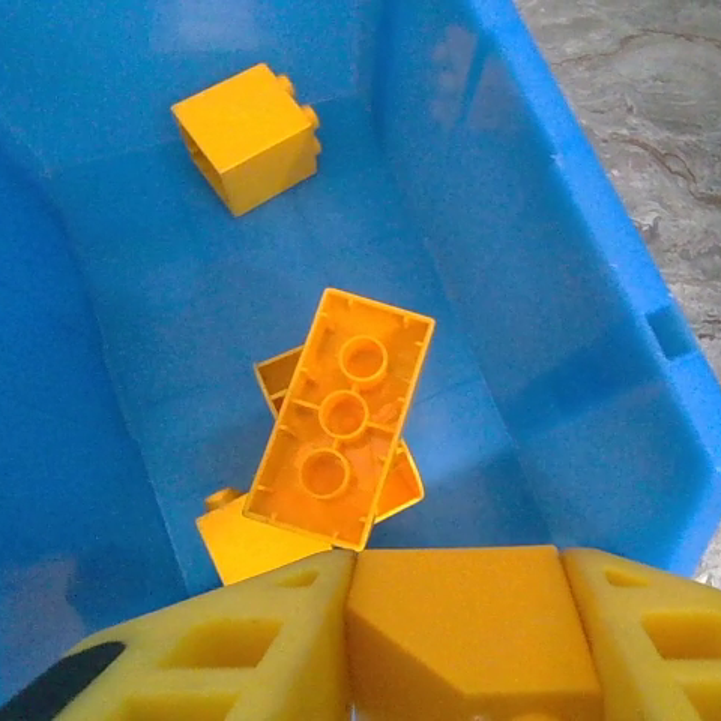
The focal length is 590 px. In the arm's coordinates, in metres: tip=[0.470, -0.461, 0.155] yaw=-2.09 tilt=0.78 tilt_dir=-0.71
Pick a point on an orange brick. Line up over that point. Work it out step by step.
Orange brick: at (466, 646)
Spot straight below the gripper: (458, 583)
Error right in the picture ≈ -0.002 m
Error up in the picture ≈ -0.006 m
Picture right, in the arm's axes = (cos(yaw), sin(yaw)) = (cos(-2.09), sin(-2.09)) = (-0.496, -0.868)
Picture up, in the arm's axes = (-sin(yaw), cos(yaw)) = (0.868, -0.496)
Move = error right · picture right + error up · picture up = -0.002 · (-0.496, -0.868) + (-0.006) · (0.868, -0.496) = (-0.004, 0.005) m
Target = tip + move = (0.470, -0.461) + (-0.004, 0.005) = (0.466, -0.456) m
Distance to move = √((-0.004)² + 0.005²) = 0.006 m
Lined up before the move (within 0.02 m)? 0.006 < 0.02, so yes
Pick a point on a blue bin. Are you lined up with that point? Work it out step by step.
Blue bin: at (564, 346)
Spot straight below the gripper: (458, 583)
Error right in the picture ≈ 0.039 m
Error up in the picture ≈ 0.059 m
Picture right, in the arm's axes = (cos(yaw), sin(yaw)) = (cos(-2.09), sin(-2.09)) = (-0.496, -0.868)
Picture up, in the arm's axes = (-sin(yaw), cos(yaw)) = (0.868, -0.496)
Move = error right · picture right + error up · picture up = 0.039 · (-0.496, -0.868) + 0.059 · (0.868, -0.496) = (0.032, -0.063) m
Target = tip + move = (0.470, -0.461) + (0.032, -0.063) = (0.502, -0.524) m
Distance to move = √(0.032² + (-0.063)²) = 0.071 m
Lined up (within 0.02 m)? 0.071 ≥ 0.02, so no
